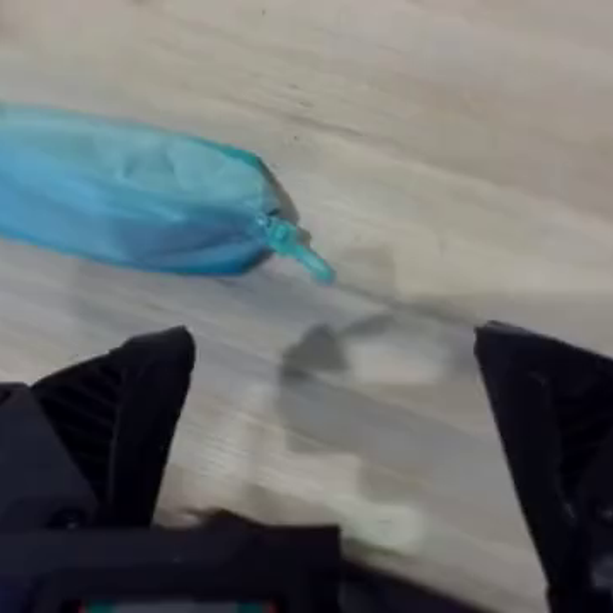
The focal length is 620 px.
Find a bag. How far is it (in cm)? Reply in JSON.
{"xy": [116, 193], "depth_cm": 30.4}
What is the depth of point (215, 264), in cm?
37.0
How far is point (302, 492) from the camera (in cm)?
38.8
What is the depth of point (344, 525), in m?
0.386
